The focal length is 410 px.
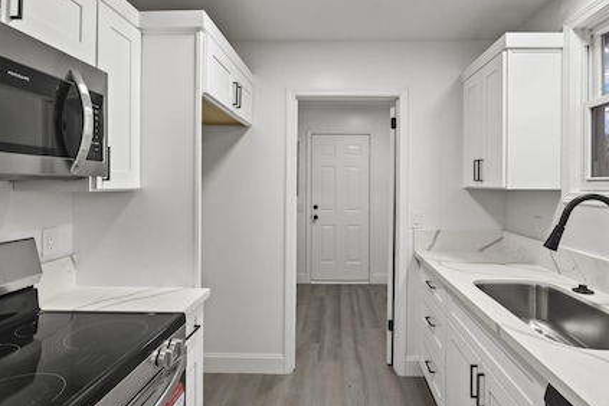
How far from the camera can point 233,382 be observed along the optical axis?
2960 mm

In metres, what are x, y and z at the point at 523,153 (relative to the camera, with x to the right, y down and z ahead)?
(1.22, -0.28, 2.16)

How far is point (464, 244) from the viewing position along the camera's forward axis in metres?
2.89

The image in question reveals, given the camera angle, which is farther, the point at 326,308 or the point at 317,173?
the point at 317,173

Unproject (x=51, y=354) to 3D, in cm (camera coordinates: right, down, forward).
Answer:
(-71, 43, 122)

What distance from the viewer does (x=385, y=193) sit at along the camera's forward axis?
5.53 meters

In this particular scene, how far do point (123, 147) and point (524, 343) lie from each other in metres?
1.68

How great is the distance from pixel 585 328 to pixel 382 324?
249cm

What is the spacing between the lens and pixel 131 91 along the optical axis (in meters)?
1.84

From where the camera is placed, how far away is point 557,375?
3.31 feet

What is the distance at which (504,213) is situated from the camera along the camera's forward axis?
288 centimetres

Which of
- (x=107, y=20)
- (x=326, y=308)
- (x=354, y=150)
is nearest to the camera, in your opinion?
(x=107, y=20)

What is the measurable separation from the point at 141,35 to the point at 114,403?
1538mm

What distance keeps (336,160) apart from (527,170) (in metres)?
3.48

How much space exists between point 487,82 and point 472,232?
1.08 meters

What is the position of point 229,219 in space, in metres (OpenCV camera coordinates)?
(-0.55, 0.12, 3.08)

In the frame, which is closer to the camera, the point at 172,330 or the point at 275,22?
the point at 172,330

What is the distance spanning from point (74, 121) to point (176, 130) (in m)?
0.55

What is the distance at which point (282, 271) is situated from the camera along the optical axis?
10.0 feet

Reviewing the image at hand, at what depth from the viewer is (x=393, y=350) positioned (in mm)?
3058

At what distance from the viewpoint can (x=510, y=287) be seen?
2.03m

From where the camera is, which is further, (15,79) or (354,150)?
(354,150)

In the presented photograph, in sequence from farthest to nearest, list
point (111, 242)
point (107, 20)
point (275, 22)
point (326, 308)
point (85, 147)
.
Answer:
point (326, 308), point (275, 22), point (111, 242), point (107, 20), point (85, 147)
